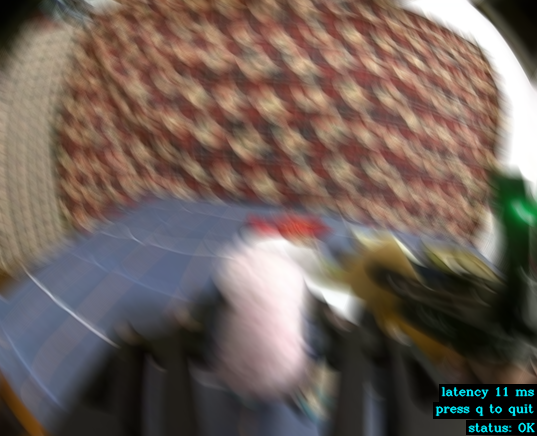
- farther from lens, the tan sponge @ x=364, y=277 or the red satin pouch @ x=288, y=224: The red satin pouch.
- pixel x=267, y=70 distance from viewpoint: 374 millimetres.
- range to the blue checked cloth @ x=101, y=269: 212 millimetres.
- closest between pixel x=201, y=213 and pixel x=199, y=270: Pixel x=199, y=270.
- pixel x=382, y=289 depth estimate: 160 millimetres.
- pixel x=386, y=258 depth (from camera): 159 millimetres.
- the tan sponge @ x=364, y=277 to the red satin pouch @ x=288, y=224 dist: 151 millimetres.
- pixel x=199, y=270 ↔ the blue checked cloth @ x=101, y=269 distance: 144 millimetres.
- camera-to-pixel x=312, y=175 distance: 485 millimetres.
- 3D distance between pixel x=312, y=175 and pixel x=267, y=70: 285 millimetres.
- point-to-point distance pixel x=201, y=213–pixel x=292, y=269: 380 millimetres.
